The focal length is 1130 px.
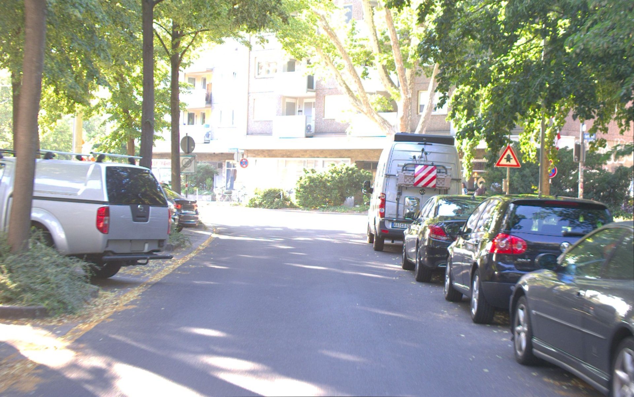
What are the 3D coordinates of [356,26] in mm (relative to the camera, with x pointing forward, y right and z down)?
(61473, 2253, -9020)

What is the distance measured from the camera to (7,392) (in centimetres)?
823

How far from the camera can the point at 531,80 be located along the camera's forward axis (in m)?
20.7

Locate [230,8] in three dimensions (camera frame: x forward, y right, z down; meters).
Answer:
(28.44, -2.11, -4.65)

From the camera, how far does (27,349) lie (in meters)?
10.1

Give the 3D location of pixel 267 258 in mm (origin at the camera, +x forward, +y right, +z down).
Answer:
(22939, -965, 1288)

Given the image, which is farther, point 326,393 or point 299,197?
point 299,197

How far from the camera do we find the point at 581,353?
8.13 metres

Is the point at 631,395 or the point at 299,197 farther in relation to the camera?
the point at 299,197

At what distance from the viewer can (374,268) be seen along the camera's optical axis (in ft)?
68.7

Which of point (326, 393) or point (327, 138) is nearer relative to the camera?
point (326, 393)

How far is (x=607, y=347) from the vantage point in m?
7.62

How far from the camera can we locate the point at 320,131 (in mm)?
72997

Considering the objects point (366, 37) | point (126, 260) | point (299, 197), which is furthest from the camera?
point (366, 37)

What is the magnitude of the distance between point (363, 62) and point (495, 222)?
47245 millimetres

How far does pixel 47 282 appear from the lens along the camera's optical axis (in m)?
12.7

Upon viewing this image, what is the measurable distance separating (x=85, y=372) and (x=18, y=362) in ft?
2.60

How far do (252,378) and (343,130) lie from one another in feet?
201

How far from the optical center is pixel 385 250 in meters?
26.9

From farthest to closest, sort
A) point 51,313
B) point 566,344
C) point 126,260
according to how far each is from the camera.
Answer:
point 126,260 > point 51,313 > point 566,344

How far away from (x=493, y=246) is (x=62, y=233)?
21.8 ft

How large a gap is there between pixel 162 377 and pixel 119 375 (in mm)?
347

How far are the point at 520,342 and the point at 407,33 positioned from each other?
48856 millimetres
